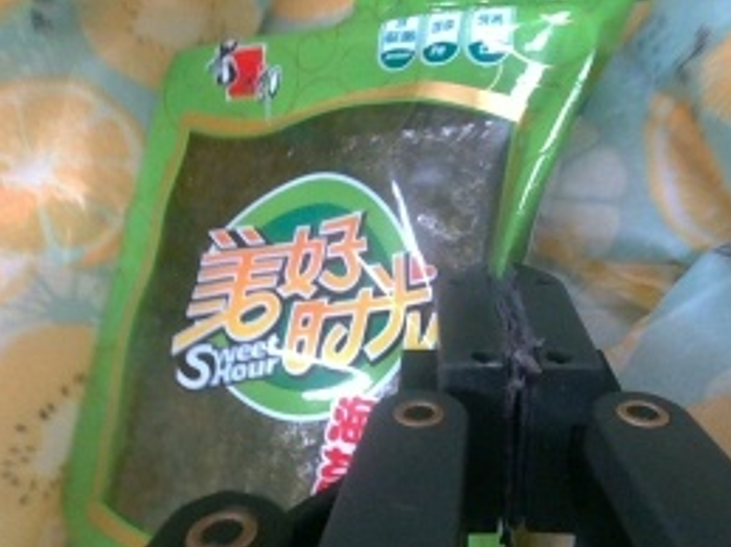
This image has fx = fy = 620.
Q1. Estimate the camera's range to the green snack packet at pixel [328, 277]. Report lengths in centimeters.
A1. 10.2 cm

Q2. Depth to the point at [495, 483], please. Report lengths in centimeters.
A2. 7.8 cm

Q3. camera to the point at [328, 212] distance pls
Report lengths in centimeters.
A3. 10.7 cm

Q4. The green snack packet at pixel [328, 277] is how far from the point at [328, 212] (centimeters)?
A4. 1.2 cm

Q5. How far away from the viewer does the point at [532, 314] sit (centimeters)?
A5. 8.5 cm

